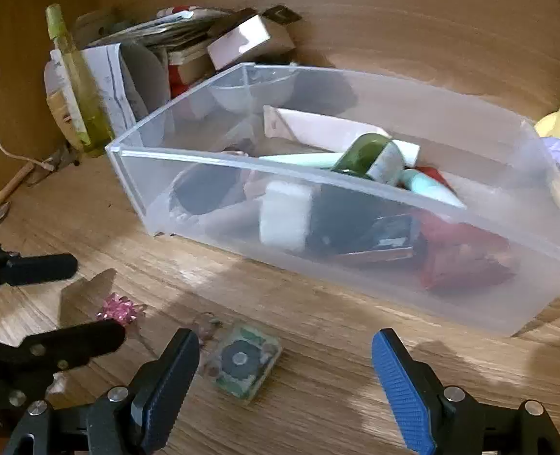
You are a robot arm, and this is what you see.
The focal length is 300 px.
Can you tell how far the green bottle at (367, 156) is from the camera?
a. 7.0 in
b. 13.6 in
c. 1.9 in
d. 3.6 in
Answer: a
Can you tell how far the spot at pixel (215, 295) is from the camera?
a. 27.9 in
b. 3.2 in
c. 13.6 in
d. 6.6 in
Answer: d
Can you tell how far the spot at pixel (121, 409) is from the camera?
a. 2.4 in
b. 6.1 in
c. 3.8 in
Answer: a
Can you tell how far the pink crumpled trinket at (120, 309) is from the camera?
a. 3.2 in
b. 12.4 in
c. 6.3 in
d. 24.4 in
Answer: c
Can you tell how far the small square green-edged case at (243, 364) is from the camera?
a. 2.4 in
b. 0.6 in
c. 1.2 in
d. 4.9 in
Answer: d
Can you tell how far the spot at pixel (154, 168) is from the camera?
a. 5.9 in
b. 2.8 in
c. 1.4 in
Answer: a
